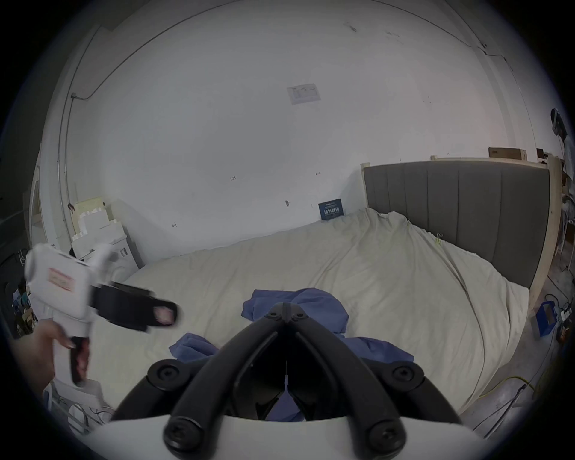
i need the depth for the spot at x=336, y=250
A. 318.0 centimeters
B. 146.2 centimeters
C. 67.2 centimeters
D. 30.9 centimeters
C

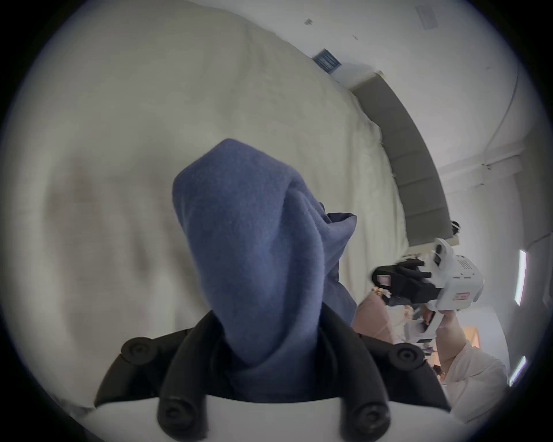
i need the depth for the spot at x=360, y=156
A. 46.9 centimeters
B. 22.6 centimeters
A

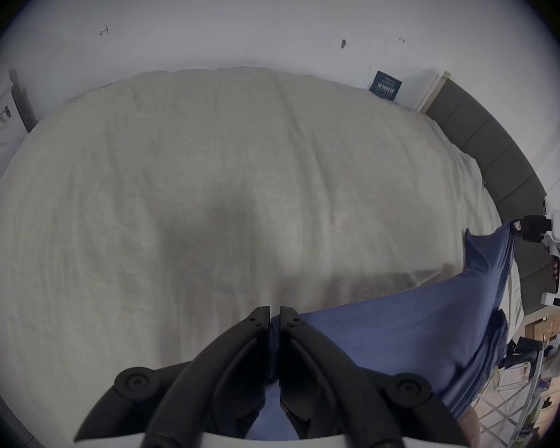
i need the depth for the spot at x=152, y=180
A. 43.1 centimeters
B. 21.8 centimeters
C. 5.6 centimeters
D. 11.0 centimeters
B

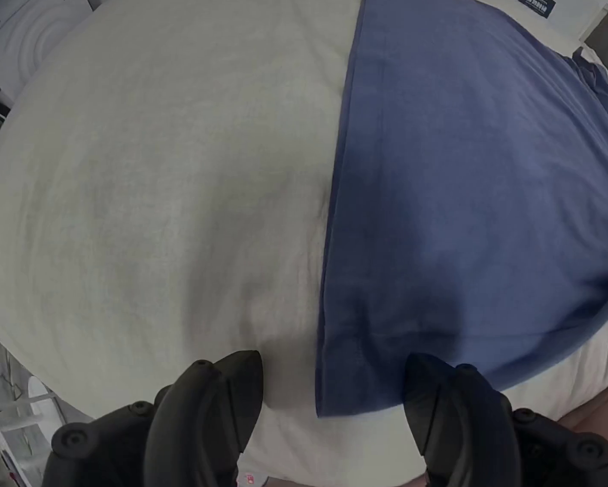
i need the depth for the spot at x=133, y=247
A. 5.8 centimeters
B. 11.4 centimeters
B

